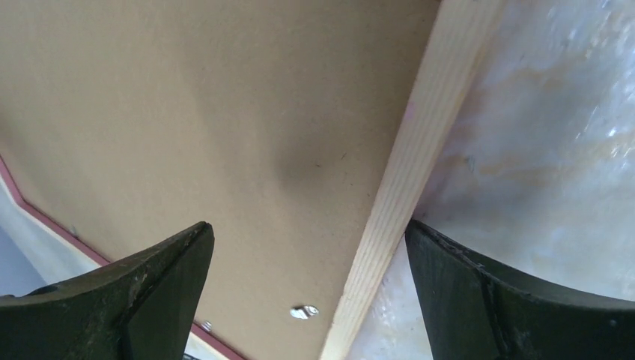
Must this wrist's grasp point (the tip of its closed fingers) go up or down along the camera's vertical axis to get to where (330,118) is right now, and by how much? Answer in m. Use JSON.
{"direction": "up", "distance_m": 0.048}

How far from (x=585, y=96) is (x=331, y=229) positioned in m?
0.12

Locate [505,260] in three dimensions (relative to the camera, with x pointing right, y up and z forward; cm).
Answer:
(7.9, -3.3, 13.4)

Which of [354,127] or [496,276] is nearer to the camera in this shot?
[496,276]

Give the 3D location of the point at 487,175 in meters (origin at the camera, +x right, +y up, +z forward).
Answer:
(0.064, 0.002, 0.122)

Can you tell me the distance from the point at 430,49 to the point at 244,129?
0.329 feet

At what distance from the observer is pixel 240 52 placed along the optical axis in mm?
150

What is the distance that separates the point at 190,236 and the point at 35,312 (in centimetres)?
6.7

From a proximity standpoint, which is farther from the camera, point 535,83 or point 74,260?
point 74,260

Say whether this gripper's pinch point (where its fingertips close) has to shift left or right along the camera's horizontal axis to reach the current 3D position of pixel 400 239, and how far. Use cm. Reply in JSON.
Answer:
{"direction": "right", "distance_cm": 4.3}

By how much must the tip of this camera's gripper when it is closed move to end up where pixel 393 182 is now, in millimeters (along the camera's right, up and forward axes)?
(37, 20, -8)

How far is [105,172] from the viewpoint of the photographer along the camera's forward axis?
0.919ft

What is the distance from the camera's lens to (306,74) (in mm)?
138

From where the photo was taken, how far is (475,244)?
13.8 cm

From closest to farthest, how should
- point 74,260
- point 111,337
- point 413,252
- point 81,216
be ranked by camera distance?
point 111,337, point 413,252, point 81,216, point 74,260

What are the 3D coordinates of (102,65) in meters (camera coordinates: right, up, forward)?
(-0.140, 0.076, 0.208)

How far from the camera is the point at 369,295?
18.2 cm

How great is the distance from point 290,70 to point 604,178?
0.12 metres

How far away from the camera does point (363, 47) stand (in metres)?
0.12

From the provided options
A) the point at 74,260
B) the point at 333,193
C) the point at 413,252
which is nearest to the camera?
the point at 413,252

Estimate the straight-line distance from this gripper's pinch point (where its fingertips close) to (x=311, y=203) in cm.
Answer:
2.6

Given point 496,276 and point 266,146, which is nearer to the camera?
point 496,276

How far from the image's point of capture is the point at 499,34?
0.10 metres

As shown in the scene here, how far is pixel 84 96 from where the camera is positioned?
237mm

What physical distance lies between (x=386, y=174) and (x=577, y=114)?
0.07 meters

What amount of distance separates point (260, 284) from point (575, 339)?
0.684 ft

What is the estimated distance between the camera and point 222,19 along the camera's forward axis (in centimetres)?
14.6
